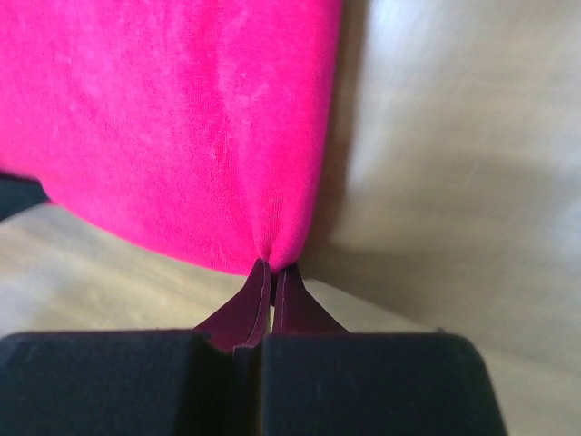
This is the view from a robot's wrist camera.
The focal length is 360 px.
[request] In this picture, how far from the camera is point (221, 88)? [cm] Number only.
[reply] 13.0
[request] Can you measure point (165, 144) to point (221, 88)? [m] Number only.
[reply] 0.040
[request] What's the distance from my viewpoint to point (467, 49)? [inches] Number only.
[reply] 3.7
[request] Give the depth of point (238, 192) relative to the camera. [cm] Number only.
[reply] 14.4
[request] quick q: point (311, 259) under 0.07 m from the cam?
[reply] No.
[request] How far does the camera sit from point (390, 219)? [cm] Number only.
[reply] 12.4
